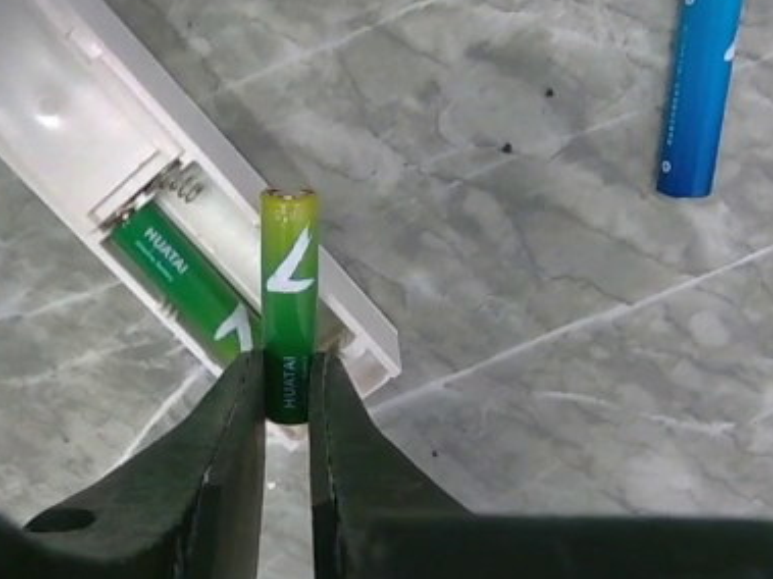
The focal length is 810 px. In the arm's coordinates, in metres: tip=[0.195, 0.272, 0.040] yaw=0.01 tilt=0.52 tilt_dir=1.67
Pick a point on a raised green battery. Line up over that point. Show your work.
Raised green battery: at (288, 288)
Spot straight below the gripper: (298, 310)
Gap right in the image ≈ 0.001 m
Gap up in the image ≈ 0.018 m
Image right, in the arm's axes = (cos(yaw), sin(yaw)) = (cos(0.01), sin(0.01)) = (1.000, 0.010)
Image up, in the arm's axes = (-sin(yaw), cos(yaw)) = (-0.010, 1.000)
Move = gap right * image right + gap up * image up = 0.001 * (1.000, 0.010) + 0.018 * (-0.010, 1.000) = (0.001, 0.018) m
Goal = tip + move = (0.195, 0.272) + (0.001, 0.018) = (0.196, 0.290) m
Length of the move = sqrt(0.001^2 + 0.018^2) = 0.018 m
Lined up to begin with (within 0.02 m)? 0.018 < 0.02, so yes
